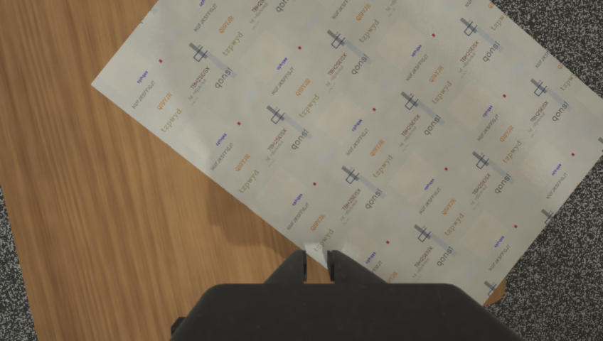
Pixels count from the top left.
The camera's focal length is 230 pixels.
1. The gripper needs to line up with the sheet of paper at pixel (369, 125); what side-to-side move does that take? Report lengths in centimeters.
right 3.5
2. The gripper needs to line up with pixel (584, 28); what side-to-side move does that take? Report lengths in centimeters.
right 18.7
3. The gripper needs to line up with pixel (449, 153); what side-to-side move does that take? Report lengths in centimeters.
right 9.0
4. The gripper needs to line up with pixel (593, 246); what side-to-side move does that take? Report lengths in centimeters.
right 19.8
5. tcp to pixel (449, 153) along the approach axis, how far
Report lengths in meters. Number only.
0.006
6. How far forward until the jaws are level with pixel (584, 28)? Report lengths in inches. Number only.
0.5
